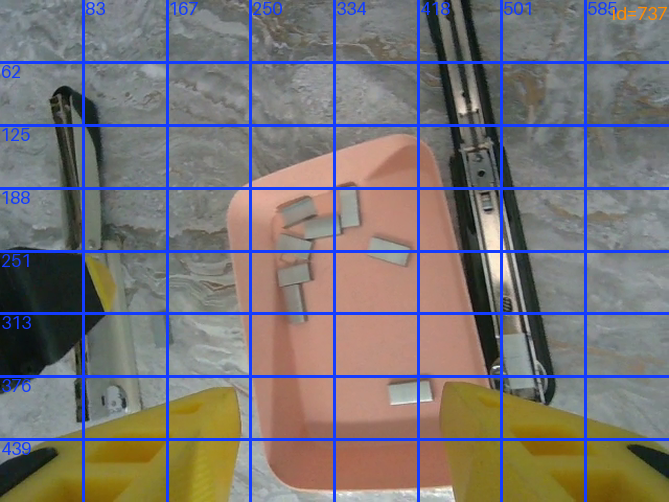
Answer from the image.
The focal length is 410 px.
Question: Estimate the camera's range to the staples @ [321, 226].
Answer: 27.2 cm

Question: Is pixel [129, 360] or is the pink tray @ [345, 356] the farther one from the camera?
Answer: pixel [129, 360]

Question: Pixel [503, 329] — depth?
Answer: 20.5 cm

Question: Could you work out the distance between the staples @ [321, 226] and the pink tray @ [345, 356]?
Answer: 8.6 cm

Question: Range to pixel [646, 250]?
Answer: 21.1 cm

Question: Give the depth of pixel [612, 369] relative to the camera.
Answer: 21.2 cm

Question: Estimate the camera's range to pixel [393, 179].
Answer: 25.9 cm

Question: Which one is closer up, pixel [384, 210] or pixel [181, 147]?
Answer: pixel [384, 210]

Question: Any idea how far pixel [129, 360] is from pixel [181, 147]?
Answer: 17.8 cm

